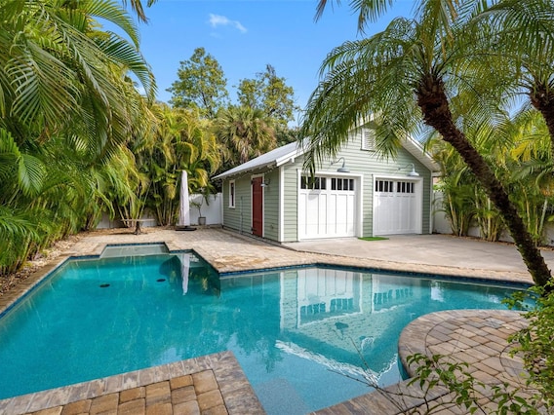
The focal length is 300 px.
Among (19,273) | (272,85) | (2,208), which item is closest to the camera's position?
(2,208)

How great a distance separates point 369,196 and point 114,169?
8.37 meters

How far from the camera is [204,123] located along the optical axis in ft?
53.1

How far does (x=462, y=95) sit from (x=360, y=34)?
5.48 ft

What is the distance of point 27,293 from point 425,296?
269 inches

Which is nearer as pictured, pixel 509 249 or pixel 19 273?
pixel 19 273

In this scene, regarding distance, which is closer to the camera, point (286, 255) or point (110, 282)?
point (110, 282)

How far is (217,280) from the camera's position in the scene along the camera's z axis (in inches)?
242

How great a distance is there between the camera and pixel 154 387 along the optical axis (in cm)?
239

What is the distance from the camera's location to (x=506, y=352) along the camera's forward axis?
3.02 meters

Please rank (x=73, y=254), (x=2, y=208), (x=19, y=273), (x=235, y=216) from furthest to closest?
(x=235, y=216), (x=73, y=254), (x=19, y=273), (x=2, y=208)

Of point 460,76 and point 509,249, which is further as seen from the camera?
point 509,249

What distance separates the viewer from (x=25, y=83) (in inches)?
92.7

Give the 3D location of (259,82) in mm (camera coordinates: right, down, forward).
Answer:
(-1465, -10459, 25180)

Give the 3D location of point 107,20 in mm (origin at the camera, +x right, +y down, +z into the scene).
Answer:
(-2302, -2535, 4005)

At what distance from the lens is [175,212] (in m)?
14.7

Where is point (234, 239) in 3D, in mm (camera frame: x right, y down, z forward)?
(-1551, 1148, 10864)

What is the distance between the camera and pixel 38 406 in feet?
7.05

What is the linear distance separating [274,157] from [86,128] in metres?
7.53

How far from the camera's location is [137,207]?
43.3ft

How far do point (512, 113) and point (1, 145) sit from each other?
714 cm

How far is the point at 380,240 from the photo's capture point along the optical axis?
34.8 feet

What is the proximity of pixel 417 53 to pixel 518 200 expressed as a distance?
8725 mm
